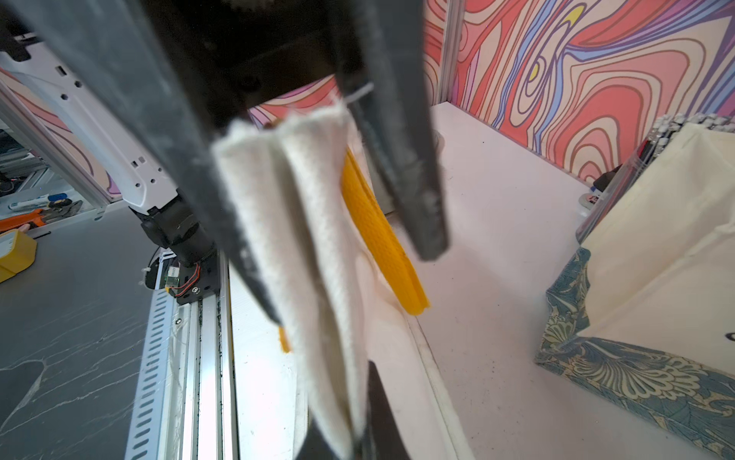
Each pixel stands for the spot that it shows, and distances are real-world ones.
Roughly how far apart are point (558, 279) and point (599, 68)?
1.304 feet

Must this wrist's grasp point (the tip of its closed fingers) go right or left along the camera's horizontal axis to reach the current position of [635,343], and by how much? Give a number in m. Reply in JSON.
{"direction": "right", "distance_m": 0.258}

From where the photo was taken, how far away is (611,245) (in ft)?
0.87

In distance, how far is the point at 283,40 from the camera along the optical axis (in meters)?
0.08

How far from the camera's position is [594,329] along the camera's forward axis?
0.24 m

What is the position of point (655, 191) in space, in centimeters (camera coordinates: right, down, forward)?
(26.4, -3.2, 22.6)

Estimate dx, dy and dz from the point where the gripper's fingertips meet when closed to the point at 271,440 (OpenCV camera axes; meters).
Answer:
(-0.101, 0.183, 0.212)

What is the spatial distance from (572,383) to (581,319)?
96 mm

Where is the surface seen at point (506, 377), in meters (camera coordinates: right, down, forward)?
(0.187, 0.170, 0.319)

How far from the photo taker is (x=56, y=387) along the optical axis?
1.221ft

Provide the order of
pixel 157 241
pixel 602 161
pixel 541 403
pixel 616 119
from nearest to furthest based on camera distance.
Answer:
pixel 541 403
pixel 157 241
pixel 616 119
pixel 602 161

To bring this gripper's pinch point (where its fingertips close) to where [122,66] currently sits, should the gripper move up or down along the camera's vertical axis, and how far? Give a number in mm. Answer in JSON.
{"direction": "up", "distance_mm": 77}

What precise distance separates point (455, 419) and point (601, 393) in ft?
0.55

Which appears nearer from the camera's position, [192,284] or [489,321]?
[489,321]

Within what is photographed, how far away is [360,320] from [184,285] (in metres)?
0.49

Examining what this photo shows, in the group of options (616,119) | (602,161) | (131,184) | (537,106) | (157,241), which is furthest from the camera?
(537,106)

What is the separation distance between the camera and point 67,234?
59.4cm

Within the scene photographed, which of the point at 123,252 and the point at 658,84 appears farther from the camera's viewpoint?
the point at 123,252

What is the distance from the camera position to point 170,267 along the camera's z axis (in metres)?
0.48

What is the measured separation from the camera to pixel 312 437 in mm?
67

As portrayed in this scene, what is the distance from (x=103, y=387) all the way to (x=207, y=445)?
0.19 m

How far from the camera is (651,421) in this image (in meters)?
0.28

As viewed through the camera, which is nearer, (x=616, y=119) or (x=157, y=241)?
(x=157, y=241)

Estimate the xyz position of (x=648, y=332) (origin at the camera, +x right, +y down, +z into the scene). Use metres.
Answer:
(0.251, 0.081, 0.220)

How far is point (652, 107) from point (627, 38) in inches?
4.56

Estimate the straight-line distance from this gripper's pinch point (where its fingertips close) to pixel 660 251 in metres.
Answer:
0.27

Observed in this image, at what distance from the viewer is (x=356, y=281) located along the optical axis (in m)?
0.06
